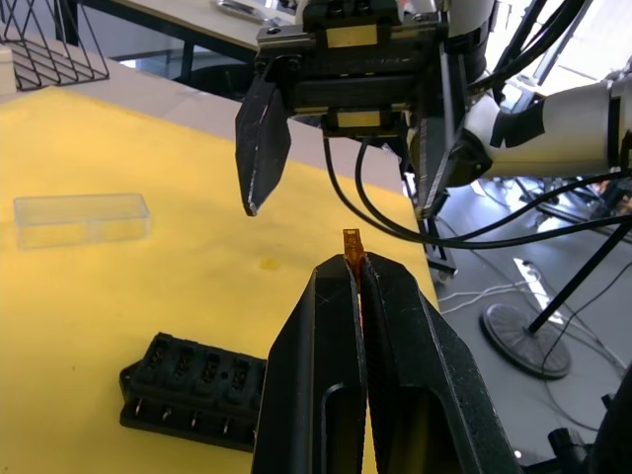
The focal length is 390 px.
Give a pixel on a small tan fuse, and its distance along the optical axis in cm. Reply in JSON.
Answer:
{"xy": [351, 242], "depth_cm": 9.9}

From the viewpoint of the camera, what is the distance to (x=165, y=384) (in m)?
0.200

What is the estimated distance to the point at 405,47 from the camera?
15.1 centimetres

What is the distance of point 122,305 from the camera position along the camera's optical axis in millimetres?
262

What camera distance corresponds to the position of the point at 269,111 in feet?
0.510

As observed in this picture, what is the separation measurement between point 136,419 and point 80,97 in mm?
450

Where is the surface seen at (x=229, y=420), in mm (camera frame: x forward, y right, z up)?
(204, -46, -98)

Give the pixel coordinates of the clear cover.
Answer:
(81,217)

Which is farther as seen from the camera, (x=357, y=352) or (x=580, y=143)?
(x=580, y=143)

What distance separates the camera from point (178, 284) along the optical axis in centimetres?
29.1

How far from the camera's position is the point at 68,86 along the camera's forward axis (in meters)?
0.546

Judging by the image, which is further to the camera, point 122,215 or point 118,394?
point 122,215

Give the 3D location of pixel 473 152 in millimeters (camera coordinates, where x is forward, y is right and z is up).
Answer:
(304, 123, 64)

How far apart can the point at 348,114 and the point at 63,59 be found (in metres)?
0.627

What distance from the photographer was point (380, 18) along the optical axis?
0.146m

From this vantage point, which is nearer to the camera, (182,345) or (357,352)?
(357,352)

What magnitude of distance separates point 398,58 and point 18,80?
1.804 ft

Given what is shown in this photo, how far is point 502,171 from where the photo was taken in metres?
0.318

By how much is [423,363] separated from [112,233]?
305 mm
